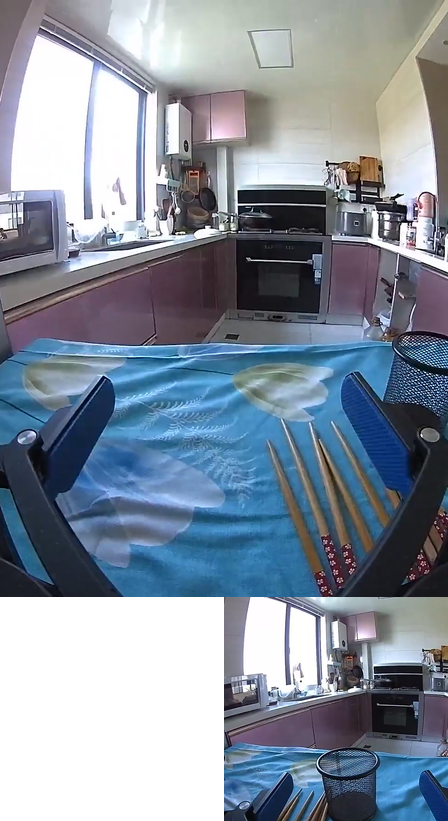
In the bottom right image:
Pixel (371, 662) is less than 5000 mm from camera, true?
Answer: yes
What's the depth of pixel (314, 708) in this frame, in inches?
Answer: Pixel (314, 708) sits about 51.1 in away.
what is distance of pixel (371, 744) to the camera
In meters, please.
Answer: I'd estimate 2.193 m.
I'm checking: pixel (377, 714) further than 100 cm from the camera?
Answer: yes
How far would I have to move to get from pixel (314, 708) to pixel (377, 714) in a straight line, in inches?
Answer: Looks like 53.7 in.
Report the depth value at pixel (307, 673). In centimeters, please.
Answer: Estimated at 230.9 cm.
